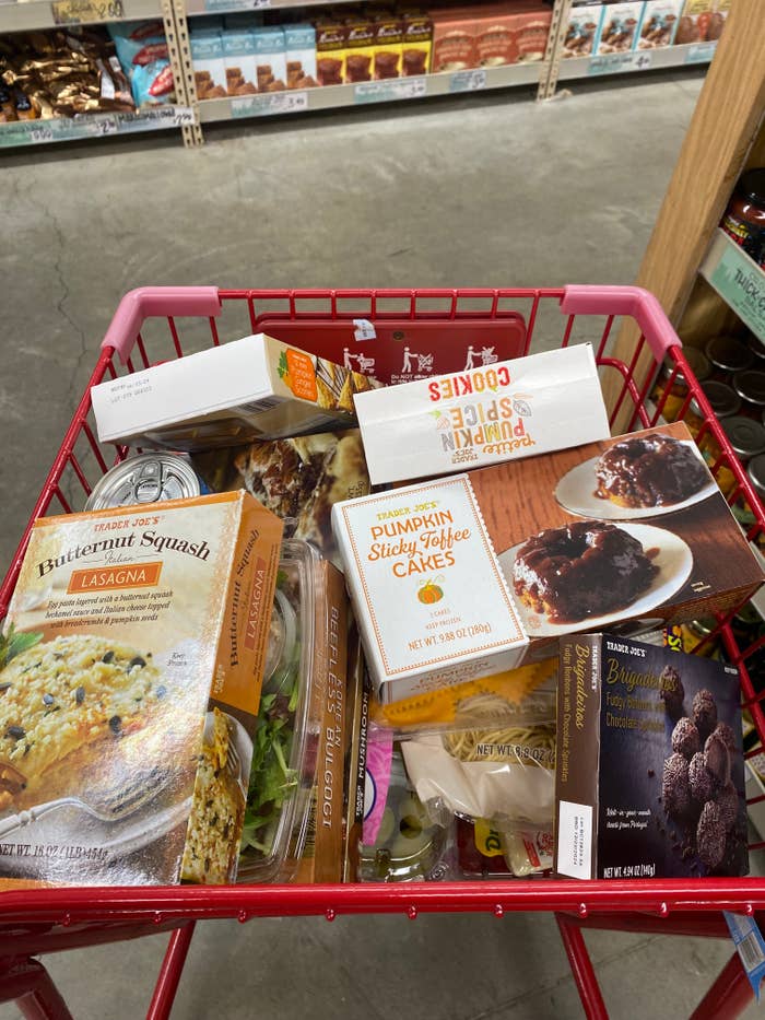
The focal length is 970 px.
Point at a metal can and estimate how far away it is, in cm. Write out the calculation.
Position in the image: (145, 482)
Edge pixels: (90, 494), (193, 472)
Apparent size = √((193 - 90)² + (494 - 472)²) = 105 px
True size ≈ 7.5 cm
Depth = focal length × true size / apparent size = 970 × 7.5 / 105 = 69.3 cm
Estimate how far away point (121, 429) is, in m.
0.68
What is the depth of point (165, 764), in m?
0.52
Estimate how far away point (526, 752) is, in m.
0.67
